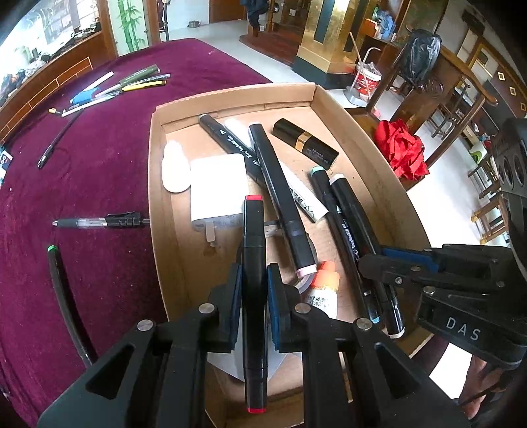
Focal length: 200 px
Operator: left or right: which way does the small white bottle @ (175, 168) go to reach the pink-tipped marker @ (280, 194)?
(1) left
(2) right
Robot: 2
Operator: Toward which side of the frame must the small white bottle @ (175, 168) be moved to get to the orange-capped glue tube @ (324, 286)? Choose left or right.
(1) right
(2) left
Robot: 1
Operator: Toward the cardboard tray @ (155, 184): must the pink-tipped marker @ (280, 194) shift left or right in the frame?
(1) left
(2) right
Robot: 1
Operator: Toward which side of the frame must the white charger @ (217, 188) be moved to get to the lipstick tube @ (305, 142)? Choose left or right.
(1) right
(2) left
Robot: 1
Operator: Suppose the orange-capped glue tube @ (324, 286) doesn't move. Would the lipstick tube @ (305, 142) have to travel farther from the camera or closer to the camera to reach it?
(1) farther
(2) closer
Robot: 2
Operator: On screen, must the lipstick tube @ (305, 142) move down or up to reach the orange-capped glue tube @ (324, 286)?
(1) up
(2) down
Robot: 2
